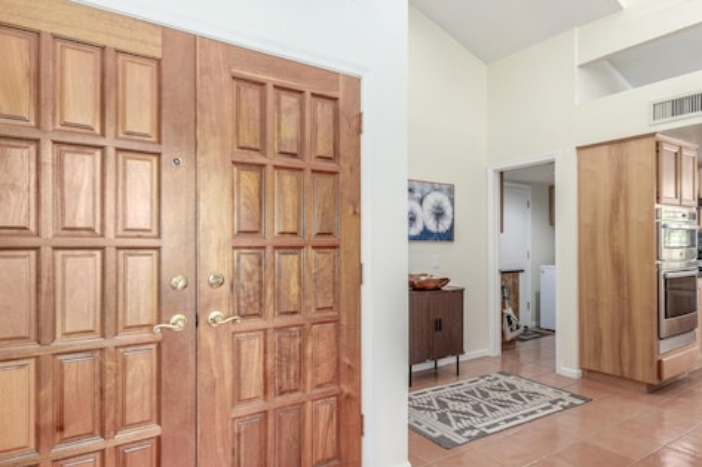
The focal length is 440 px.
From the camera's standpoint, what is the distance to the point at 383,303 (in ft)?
7.45

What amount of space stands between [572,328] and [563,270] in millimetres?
557

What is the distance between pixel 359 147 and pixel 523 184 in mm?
4803

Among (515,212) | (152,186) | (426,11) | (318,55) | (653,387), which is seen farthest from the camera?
(515,212)

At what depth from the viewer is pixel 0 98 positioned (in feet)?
4.90

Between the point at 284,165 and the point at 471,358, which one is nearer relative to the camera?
the point at 284,165

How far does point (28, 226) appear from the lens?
5.06 ft

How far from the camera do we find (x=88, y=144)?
5.31 ft

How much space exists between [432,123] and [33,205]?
3.62 m

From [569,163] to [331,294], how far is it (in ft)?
10.2

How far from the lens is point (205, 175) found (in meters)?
1.83

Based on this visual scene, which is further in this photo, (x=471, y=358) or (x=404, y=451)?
(x=471, y=358)

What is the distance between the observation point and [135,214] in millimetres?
1712

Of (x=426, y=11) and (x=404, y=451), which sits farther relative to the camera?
(x=426, y=11)

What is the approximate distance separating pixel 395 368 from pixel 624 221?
2.68 m

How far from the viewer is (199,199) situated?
5.97 ft

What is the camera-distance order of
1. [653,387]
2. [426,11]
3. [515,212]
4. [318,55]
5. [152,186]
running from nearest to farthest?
[152,186]
[318,55]
[653,387]
[426,11]
[515,212]

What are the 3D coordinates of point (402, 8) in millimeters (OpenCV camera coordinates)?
(289, -1236, 2364)

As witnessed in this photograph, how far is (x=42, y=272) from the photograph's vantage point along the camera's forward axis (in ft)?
5.11

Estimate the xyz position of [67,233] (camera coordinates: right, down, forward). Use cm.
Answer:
(-99, 0, 160)

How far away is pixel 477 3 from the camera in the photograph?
13.6 ft

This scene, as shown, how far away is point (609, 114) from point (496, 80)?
1387mm

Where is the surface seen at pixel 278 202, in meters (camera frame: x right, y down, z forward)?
(-0.32, -0.14, 1.99)
